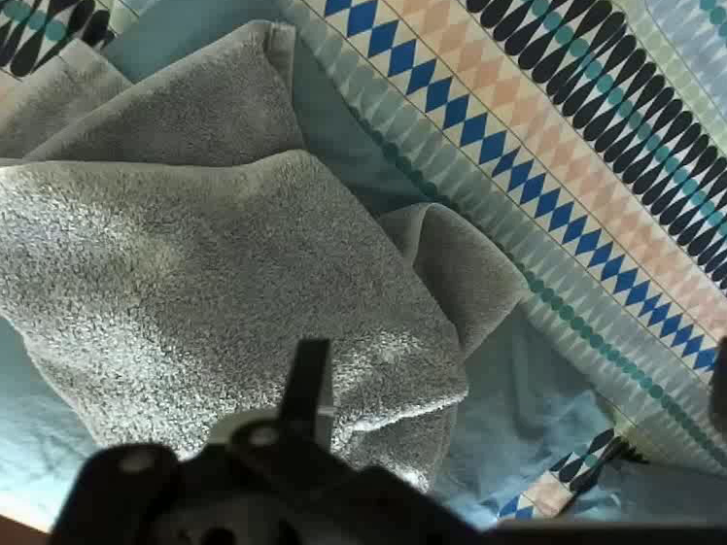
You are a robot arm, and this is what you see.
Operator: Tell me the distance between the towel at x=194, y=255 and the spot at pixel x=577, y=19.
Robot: 41.2 centimetres
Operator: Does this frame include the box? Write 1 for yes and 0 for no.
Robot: 0
